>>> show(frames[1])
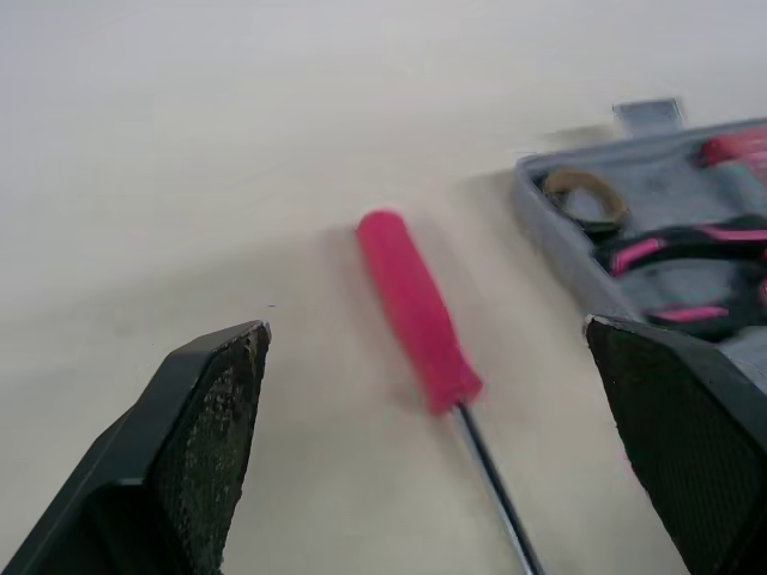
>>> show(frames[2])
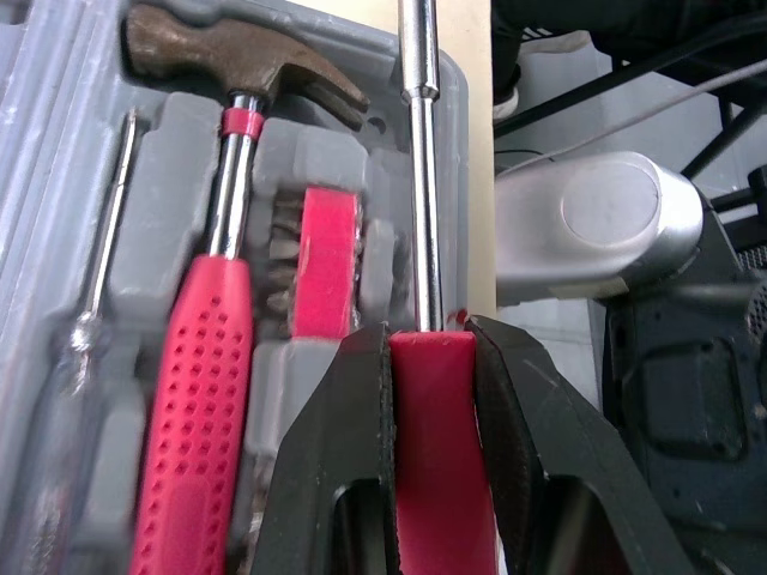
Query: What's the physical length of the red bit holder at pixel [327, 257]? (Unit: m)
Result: 0.043
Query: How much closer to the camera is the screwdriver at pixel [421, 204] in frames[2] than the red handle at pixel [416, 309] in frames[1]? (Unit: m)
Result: 0.074
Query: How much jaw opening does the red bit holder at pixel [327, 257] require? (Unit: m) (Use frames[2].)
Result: 0.016
